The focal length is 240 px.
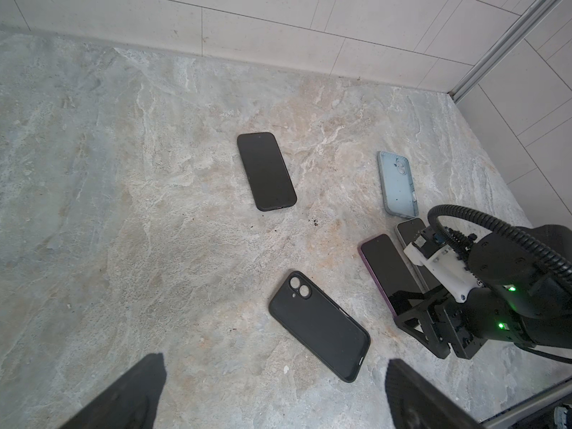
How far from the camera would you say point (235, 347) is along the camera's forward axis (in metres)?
0.295

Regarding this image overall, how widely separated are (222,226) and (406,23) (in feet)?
2.103

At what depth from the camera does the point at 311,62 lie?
2.084 feet

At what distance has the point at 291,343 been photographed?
0.319 meters

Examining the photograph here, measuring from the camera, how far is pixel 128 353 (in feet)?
0.850

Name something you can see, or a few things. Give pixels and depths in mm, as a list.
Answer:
- purple-edged phone (386, 271): 412 mm

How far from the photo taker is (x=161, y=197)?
35.5 cm

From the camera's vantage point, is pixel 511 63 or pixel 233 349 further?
pixel 511 63

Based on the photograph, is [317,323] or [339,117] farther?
[339,117]

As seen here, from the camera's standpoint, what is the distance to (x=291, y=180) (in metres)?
0.448

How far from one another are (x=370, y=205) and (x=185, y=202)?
13.40 inches

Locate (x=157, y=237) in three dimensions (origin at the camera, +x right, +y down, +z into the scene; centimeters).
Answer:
(-18.2, 3.1, 32.7)

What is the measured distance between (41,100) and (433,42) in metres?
0.862

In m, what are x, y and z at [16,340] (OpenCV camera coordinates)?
(-0.287, 0.125, 0.234)

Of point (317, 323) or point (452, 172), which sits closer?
point (317, 323)

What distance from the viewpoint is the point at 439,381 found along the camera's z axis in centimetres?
36.0

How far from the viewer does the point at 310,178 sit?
46.5 cm

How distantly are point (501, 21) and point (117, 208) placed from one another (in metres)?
0.972
